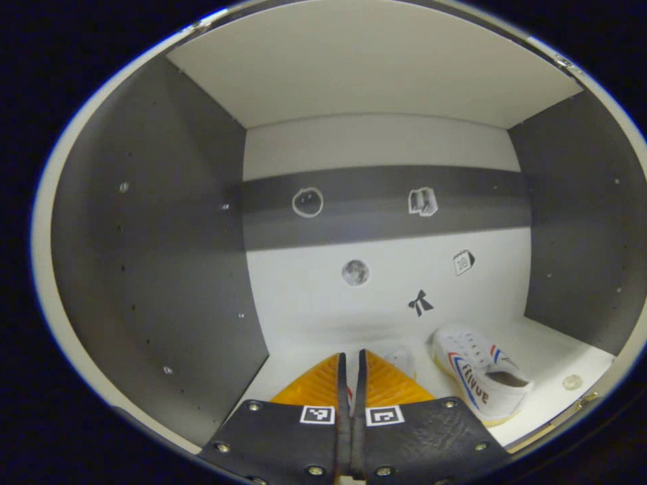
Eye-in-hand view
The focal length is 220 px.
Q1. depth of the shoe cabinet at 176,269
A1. About 16.8 cm

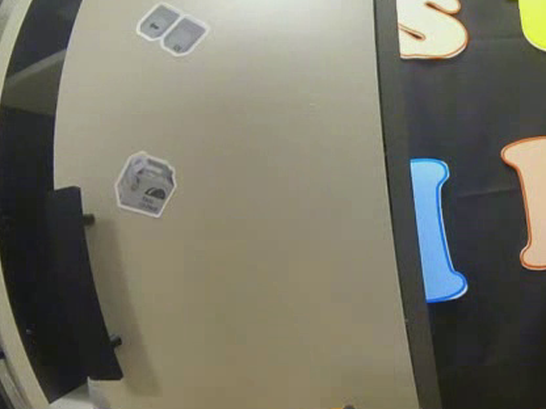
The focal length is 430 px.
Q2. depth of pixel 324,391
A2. About 27.9 cm

